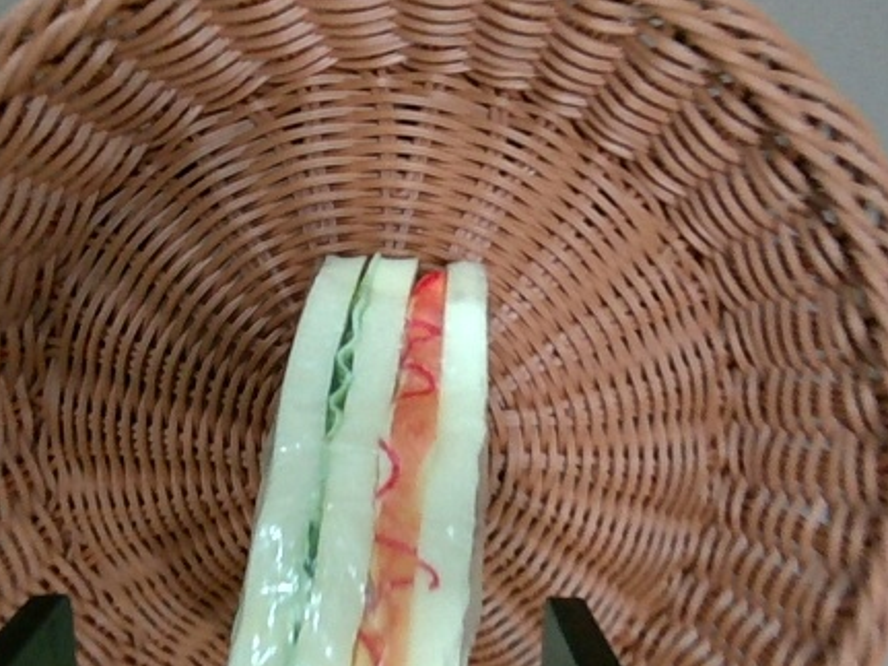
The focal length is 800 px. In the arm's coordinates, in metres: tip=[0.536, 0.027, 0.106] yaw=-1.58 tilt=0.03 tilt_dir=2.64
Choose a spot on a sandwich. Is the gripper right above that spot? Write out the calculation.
Sandwich: at (371, 549)
Spot straight below the gripper: (319, 583)
Error right in the image ~ 0.011 m
Error up in the image ~ 0.005 m
Image right, in the arm's axes = (cos(yaw), sin(yaw)) = (cos(-1.58), sin(-1.58)) = (-0.009, -1.000)
Image up, in the arm's axes = (-sin(yaw), cos(yaw)) = (1.000, -0.009)
Move = error right * image right + error up * image up = 0.011 * (-0.009, -1.000) + 0.005 * (1.000, -0.009) = (0.005, -0.011) m
Target = tip + move = (0.536, 0.027) + (0.005, -0.011) = (0.541, 0.016) m
Distance to move = sqrt(0.005**2 + (-0.011)**2) = 0.012 m
Lined up (within 0.02 m)? 0.012 < 0.02, so yes
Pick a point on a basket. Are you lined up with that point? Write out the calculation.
Basket: at (81, 217)
Spot straight below the gripper: (319, 583)
Error right in the image ~ -0.076 m
Error up in the image ~ 0.077 m
Image right, in the arm's axes = (cos(yaw), sin(yaw)) = (cos(-1.58), sin(-1.58)) = (-0.009, -1.000)
Image up, in the arm's axes = (-sin(yaw), cos(yaw)) = (1.000, -0.009)
Move = error right * image right + error up * image up = -0.076 * (-0.009, -1.000) + 0.077 * (1.000, -0.009) = (0.078, 0.075) m
Target = tip + move = (0.536, 0.027) + (0.078, 0.075) = (0.614, 0.102) m
Distance to move = sqrt(0.078**2 + 0.075**2) = 0.108 m
Lined up (within 0.02 m)? 0.108 >= 0.02, so no
